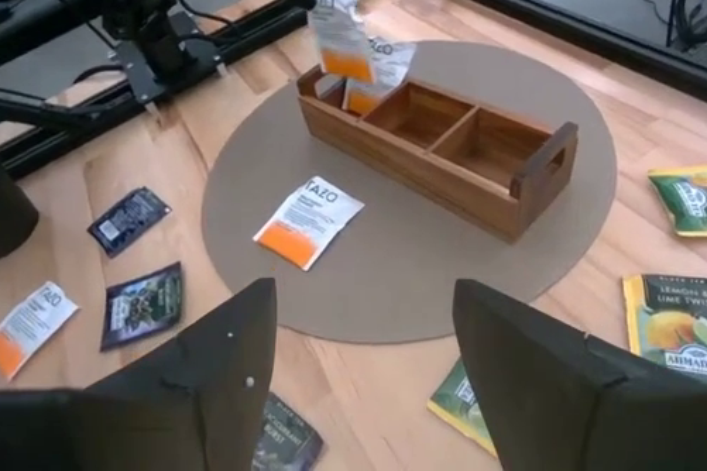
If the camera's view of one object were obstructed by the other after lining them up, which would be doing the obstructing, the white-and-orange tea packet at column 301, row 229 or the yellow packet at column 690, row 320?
the yellow packet
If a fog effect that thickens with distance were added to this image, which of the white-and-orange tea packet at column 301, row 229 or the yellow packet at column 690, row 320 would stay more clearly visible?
the yellow packet
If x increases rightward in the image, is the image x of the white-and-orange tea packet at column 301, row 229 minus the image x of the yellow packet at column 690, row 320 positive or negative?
negative
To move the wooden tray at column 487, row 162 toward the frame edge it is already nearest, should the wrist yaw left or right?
left
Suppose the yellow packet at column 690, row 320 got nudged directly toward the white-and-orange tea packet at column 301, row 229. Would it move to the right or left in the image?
left
